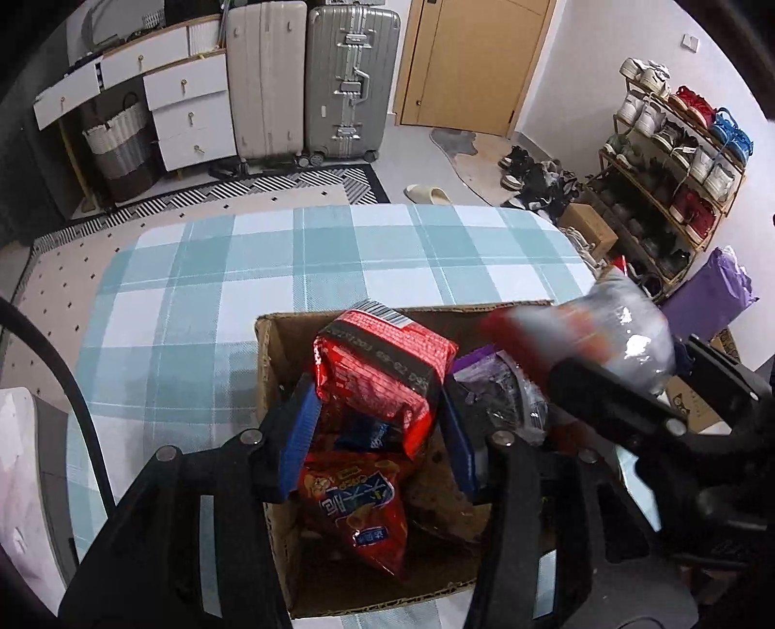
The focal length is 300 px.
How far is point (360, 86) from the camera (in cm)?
109.8
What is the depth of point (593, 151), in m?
1.465
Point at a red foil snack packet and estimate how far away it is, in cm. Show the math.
Position in the image: (375, 359)
Endpoints: (316, 337), (436, 402)
Apparent span = √((436 − 316)² + (402 − 337)²) = 136 px
True span ≈ 5.1 cm
Depth = focal length × true span / apparent span = 300 × 5.1 / 136 = 11.2 cm
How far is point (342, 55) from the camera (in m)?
0.944
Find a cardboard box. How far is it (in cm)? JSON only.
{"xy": [580, 217], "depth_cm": 121.1}
